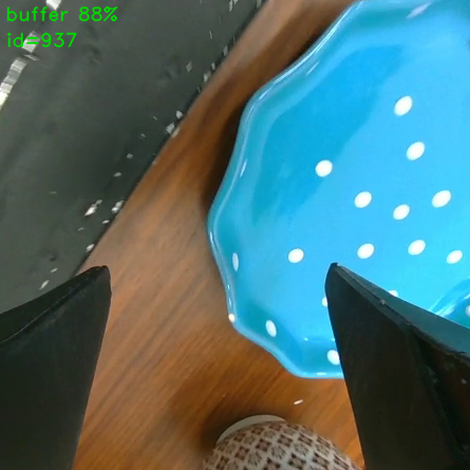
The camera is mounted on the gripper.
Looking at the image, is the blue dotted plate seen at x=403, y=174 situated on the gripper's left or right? right
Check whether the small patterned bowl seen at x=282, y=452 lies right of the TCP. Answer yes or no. yes
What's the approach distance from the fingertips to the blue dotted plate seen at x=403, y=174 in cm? 6.3 centimeters
